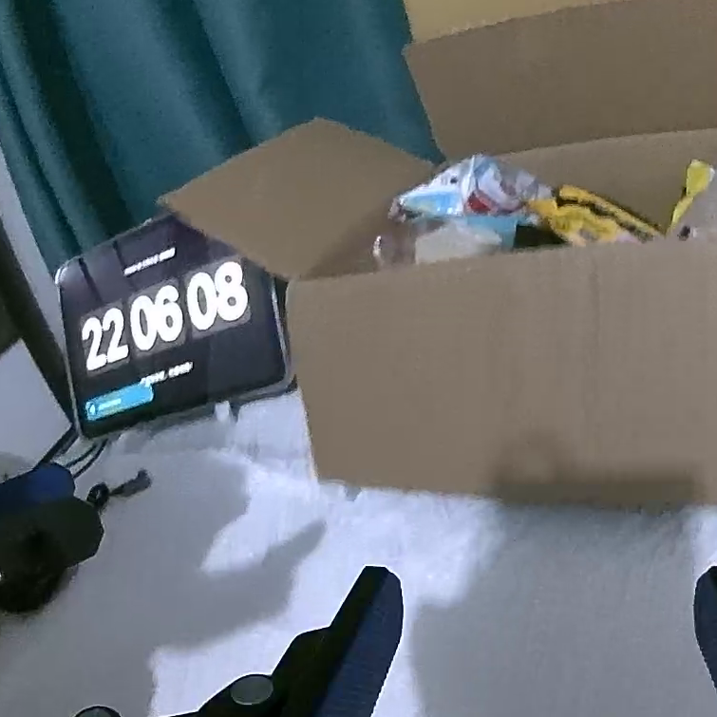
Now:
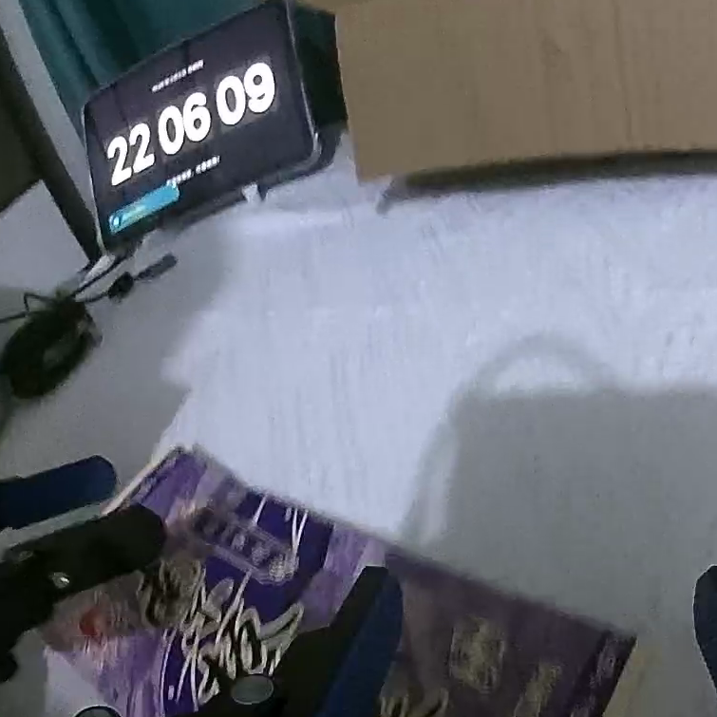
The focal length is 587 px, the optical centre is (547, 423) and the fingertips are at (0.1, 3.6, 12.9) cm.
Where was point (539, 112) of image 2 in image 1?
[504, 439]
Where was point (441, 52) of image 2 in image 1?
[396, 363]
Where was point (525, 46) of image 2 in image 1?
[491, 360]
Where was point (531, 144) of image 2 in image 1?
[494, 476]
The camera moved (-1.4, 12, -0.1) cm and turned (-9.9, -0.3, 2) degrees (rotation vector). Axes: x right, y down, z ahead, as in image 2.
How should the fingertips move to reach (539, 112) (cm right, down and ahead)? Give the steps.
Same point in image 1: (504, 439)
Lens distortion: too large to triangulate
Depth by eye: about 26.4 cm
Right of the camera: about -0.4 cm
Down from the camera: about -15.5 cm
Offset = (right, down, depth) - fingertips = (-0.4, -15.5, 26.4) - (0.1, 3.6, 12.9) = (-0.5, -19.1, 13.5) cm
Between the fingers? no
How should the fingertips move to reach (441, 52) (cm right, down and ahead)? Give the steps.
Same point in image 1: (396, 363)
Lens distortion: too large to triangulate
Depth by eye: about 25.6 cm
Right of the camera: about -5.5 cm
Down from the camera: about -19.1 cm
Offset = (right, down, depth) - fingertips = (-5.5, -19.1, 25.6) - (0.1, 3.6, 12.9) = (-5.6, -22.7, 12.7) cm
Between the fingers? no
